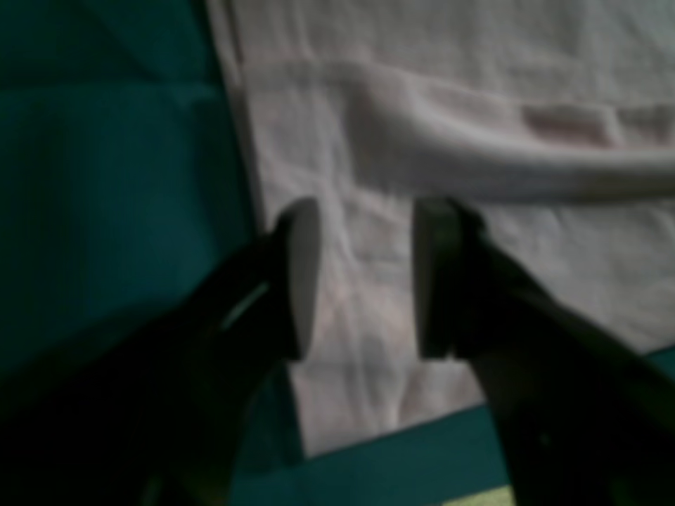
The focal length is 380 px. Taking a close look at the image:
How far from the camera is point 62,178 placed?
14.3 centimetres

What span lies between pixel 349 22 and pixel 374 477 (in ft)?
0.60

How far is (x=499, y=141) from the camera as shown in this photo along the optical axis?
0.16 metres

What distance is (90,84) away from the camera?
0.14 metres

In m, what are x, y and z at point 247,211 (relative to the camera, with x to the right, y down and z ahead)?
(-0.033, -0.015, 0.148)

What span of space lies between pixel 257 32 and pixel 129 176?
0.235 feet

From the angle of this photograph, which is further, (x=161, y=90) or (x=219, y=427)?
(x=161, y=90)

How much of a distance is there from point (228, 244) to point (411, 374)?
8.6cm

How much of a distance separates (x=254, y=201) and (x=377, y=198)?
4.7 centimetres

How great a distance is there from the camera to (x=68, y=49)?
145 millimetres

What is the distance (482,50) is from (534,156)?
5.0 cm

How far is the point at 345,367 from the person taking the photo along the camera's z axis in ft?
0.47

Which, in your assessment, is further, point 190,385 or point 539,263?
point 539,263

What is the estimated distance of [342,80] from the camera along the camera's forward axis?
0.15 m

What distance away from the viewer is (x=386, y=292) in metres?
0.15

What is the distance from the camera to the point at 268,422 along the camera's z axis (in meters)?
0.14

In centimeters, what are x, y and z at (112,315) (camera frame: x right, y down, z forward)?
(-7.9, 2.2, 14.4)

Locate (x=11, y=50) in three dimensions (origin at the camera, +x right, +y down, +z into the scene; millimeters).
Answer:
(-112, -70, 143)

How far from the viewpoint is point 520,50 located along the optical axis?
0.522 ft

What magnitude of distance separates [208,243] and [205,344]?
85 mm
